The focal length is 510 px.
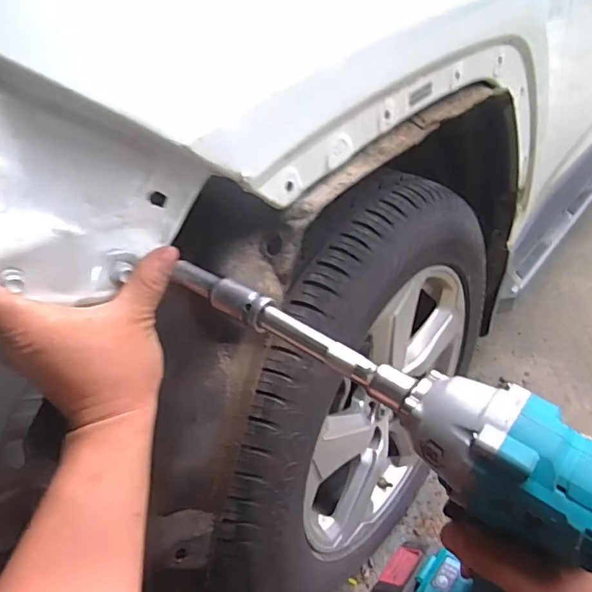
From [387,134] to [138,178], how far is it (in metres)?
0.26

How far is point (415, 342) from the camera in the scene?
0.87 meters

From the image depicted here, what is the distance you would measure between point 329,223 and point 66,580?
0.42m

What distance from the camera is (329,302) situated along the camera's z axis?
557mm

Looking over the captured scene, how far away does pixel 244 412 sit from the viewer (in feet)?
1.50

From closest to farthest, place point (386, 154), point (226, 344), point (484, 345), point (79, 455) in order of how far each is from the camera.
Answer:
point (79, 455)
point (226, 344)
point (386, 154)
point (484, 345)

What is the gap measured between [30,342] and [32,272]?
0.05m

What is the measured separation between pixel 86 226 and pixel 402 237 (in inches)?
14.75

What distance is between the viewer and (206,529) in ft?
1.59

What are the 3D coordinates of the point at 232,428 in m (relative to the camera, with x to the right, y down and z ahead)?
(-0.053, 0.121, 0.461)

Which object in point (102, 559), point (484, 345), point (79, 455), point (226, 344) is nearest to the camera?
point (102, 559)

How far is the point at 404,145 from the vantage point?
52.6 cm

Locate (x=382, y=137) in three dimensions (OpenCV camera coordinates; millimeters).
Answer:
(92, -155, 523)

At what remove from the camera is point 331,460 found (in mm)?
694

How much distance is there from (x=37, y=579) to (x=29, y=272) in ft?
0.59

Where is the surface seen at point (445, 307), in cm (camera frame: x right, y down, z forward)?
(26.6, 2.3, 86.4)

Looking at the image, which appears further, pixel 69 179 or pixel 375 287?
pixel 375 287

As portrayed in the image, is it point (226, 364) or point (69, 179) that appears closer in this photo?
point (69, 179)

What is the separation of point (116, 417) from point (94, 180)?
151 mm

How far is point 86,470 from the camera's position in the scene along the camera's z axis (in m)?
0.32

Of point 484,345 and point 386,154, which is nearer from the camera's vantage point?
point 386,154

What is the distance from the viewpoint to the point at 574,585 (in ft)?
0.73

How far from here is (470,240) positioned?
2.598 ft
